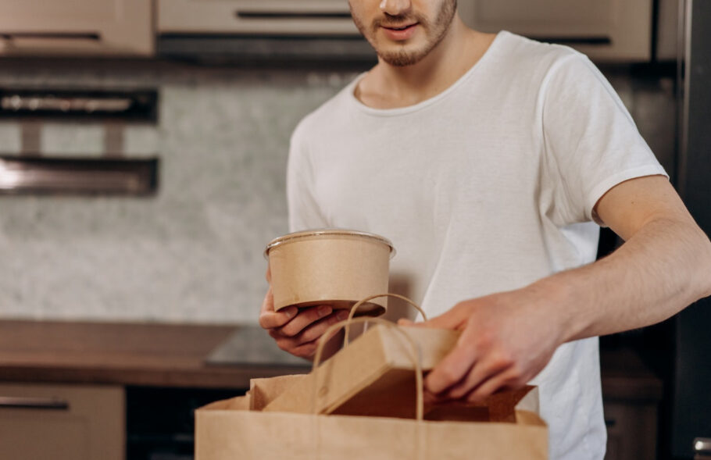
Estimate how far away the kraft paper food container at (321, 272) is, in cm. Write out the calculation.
Edge pixels: (267, 268), (389, 274)
Real size ≈ 14.1 cm
Size in the image = √((389 − 267)² + (274 − 268)²) = 122 px
Focal length ≈ 740 px
Depth = focal length × real size ÷ size in the image = 740 × 14.1 ÷ 122 = 85.5 cm
